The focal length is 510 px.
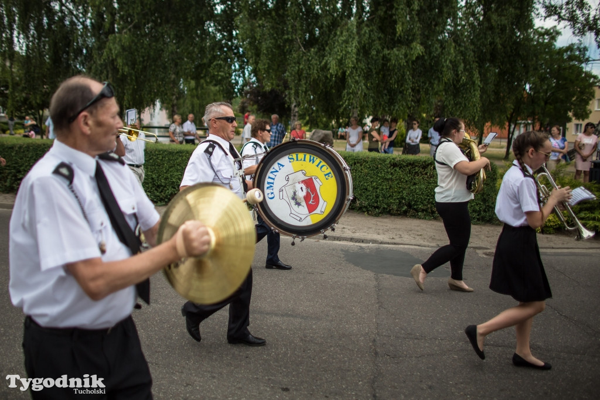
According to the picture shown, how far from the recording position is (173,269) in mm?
1807

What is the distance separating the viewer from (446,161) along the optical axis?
5.11 meters

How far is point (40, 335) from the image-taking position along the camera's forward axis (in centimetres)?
180

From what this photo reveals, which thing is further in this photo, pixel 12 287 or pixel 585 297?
pixel 585 297

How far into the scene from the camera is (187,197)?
68.6 inches

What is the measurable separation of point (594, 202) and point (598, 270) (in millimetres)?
2459

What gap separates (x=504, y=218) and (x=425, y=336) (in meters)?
1.27

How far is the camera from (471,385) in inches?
138

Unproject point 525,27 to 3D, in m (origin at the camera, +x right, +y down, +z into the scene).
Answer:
(6.80, -5.19, 15.29)

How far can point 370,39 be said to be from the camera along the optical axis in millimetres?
13492

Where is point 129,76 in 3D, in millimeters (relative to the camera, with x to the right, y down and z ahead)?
(-5492, -3989, 16375)

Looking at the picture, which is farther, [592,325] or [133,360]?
[592,325]

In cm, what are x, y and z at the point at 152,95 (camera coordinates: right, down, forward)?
(-508, -360, 1742)

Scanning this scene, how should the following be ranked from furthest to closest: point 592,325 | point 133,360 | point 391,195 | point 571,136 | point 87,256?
point 571,136
point 391,195
point 592,325
point 133,360
point 87,256

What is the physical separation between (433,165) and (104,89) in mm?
7994

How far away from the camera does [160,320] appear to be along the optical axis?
4508 mm

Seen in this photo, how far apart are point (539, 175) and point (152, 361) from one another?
331 centimetres

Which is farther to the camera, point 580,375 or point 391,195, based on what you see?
point 391,195

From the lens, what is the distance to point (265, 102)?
34.5 meters

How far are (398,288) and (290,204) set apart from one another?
193cm

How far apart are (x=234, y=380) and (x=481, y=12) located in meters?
14.8

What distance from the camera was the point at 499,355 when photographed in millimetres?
3969

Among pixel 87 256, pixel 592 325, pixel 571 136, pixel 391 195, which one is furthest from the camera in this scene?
pixel 571 136
